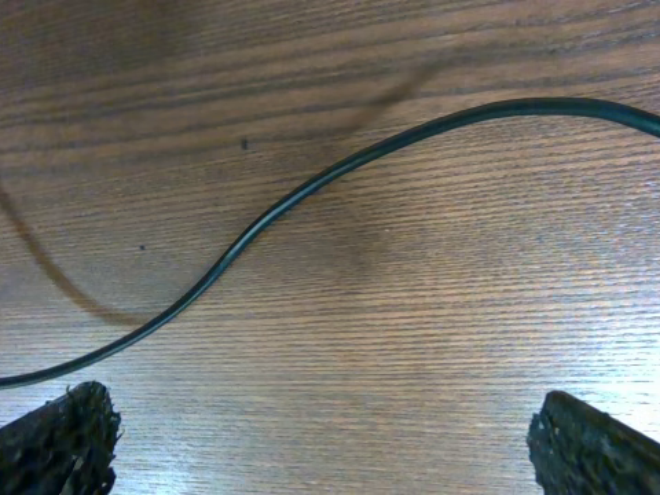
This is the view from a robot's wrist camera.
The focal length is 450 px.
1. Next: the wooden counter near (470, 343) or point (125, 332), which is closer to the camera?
wooden counter near (470, 343)
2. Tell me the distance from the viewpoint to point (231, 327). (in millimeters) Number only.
185
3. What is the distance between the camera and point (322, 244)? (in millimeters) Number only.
173
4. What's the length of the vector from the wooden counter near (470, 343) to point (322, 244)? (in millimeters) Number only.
66
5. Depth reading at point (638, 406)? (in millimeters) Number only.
152
